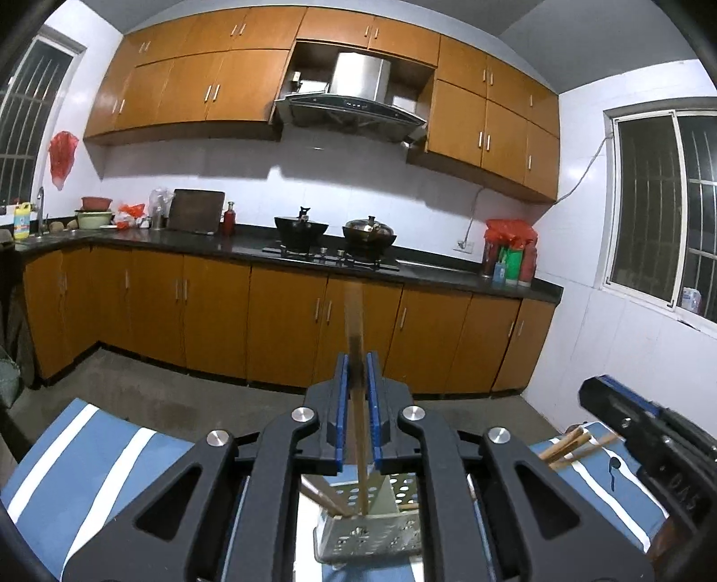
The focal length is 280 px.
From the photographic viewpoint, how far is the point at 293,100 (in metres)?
1.20

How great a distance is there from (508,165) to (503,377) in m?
1.43

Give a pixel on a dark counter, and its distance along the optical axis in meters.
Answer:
(231, 248), 1.332 meters

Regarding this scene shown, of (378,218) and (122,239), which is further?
(378,218)

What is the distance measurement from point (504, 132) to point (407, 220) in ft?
3.16

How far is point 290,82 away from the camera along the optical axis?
4.598 feet

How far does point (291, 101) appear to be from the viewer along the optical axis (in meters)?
1.21

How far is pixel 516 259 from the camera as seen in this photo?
1.80m

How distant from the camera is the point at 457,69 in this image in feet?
4.23

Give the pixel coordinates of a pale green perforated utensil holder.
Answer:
(371, 533)

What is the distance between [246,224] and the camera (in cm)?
173.5

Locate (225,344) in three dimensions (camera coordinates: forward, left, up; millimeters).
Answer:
(1341, 705, -287)

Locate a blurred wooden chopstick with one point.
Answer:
(356, 402)

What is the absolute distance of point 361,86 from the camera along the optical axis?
1.33m

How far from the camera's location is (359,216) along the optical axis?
6.000 ft

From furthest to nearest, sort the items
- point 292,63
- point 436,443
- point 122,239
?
point 292,63 > point 122,239 > point 436,443

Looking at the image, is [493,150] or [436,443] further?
[493,150]

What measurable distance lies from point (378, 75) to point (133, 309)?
2025mm

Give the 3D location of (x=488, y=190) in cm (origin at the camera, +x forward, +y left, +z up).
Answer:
(189.7, -102.9, 78.6)

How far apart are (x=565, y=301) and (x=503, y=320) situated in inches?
21.01
